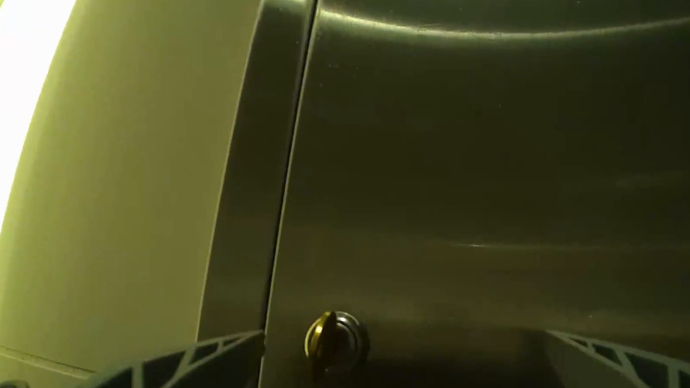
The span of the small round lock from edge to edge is 0.9 in.
